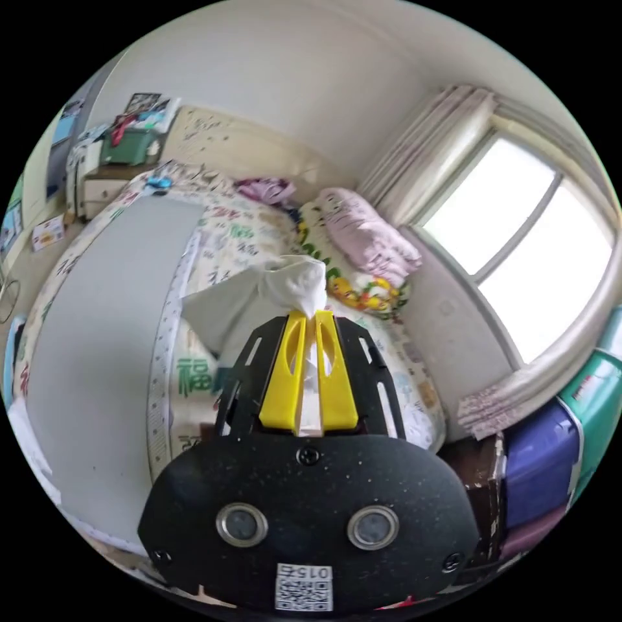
nearer of the spot at <338, 264> and the spot at <291, 231>	the spot at <338, 264>
nearest to cam (the spot at <370, 267>|the spot at <289, 214>)	the spot at <370, 267>
camera-to-spot at <151, 297> distance	0.54m
the spot at <417, 288> range from camera	1.46m
